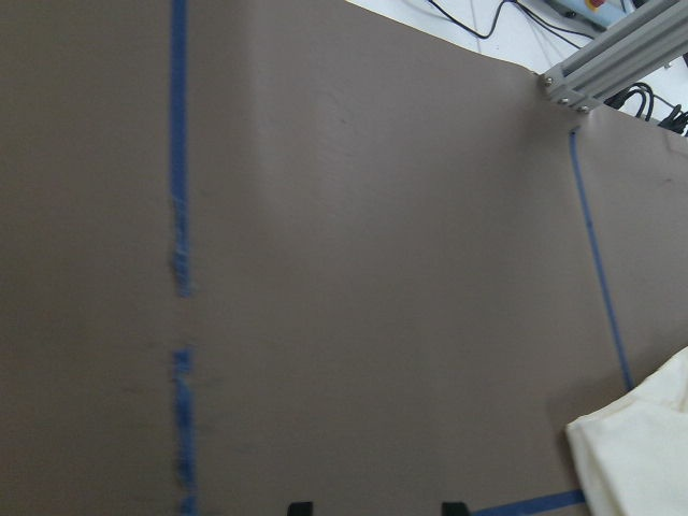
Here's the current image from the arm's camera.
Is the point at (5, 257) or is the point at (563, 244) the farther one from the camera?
point at (563, 244)

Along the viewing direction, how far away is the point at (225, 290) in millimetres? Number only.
297

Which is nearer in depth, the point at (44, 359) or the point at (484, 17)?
point at (44, 359)

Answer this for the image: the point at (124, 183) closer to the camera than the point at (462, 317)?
yep

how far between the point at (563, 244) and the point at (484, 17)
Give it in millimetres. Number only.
396

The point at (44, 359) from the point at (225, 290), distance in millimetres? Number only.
98

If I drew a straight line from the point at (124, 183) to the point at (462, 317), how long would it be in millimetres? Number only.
253

